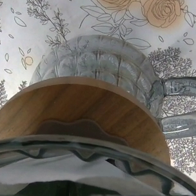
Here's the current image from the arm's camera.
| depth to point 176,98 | 231 mm. |
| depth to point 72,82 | 114 mm. |
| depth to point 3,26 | 206 mm. |
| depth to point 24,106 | 118 mm. |
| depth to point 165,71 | 222 mm. |
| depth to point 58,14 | 204 mm. |
